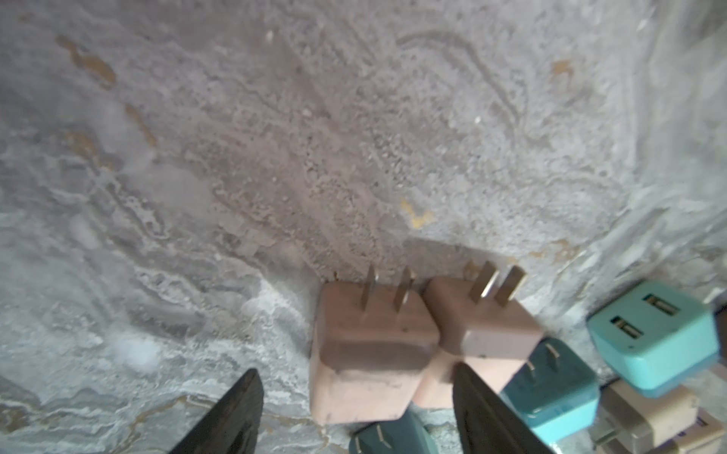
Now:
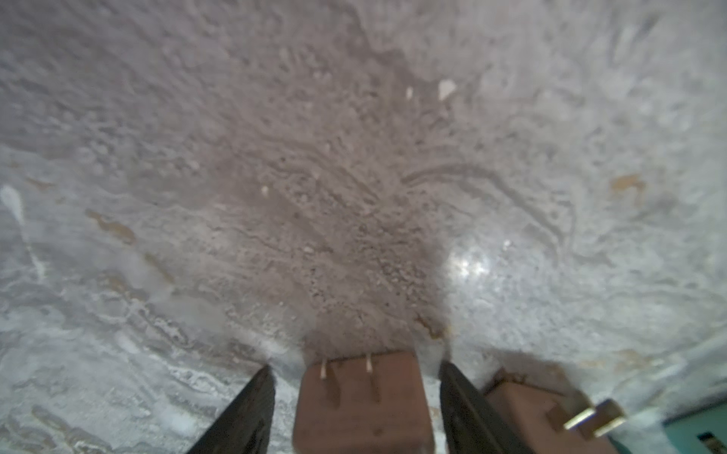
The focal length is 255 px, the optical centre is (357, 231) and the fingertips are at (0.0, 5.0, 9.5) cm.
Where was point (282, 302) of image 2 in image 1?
[275, 177]
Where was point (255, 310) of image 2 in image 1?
[245, 187]
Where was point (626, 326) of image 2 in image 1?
[561, 214]
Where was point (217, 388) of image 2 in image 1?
[192, 298]
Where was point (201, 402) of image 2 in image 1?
[170, 319]
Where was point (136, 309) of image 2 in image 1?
[104, 182]
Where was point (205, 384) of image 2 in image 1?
[178, 292]
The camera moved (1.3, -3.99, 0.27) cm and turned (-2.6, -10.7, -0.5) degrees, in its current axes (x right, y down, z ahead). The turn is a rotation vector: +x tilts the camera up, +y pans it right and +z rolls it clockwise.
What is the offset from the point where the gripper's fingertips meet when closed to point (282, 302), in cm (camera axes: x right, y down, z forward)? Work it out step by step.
Same point in image 1: (275, 177)
Lens distortion: small
With the camera's turn undone = (275, 177) rotated by (2.6, 10.7, 0.5) degrees = (325, 167)
Disparity in y = 167 - 302 = -135 px
Pixels from centre = 167 - 231 = -64 px
Depth = (focal length × move down - pixels from centre × move ahead) / disparity = (255 × (-3.99) - (-64) × 0.27) / (-135) = (-1017.45 - (-17.28)) / (-135) = -1000.17 / (-135) = 7.4 cm
Right of the camera ≈ -2.2 cm
Down from the camera ≈ 1.9 cm
Offset = (right, down, depth) - fingertips = (-2.2, 1.9, 7.4) - (0.0, 5.0, 9.5) = (-2.2, -3.1, -2.1) cm
Between the fingers? no
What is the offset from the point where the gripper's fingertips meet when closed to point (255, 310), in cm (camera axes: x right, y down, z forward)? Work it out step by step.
Same point in image 1: (245, 187)
Lens distortion: small
With the camera's turn undone = (245, 187) rotated by (2.6, 10.7, 0.5) degrees = (298, 177)
Disparity in y = 177 - 310 = -133 px
Pixels from centre = 177 - 231 = -54 px
Depth = (focal length × move down - pixels from centre × move ahead) / disparity = (255 × (-3.99) - (-54) × 0.27) / (-133) = (-1017.45 - (-14.58)) / (-133) = -1002.87 / (-133) = 7.5 cm
Right of the camera ≈ -3.0 cm
Down from the camera ≈ 2.2 cm
Offset = (right, down, depth) - fingertips = (-3.0, 2.2, 7.5) - (0.0, 5.0, 9.5) = (-3.0, -2.8, -2.0) cm
Between the fingers? no
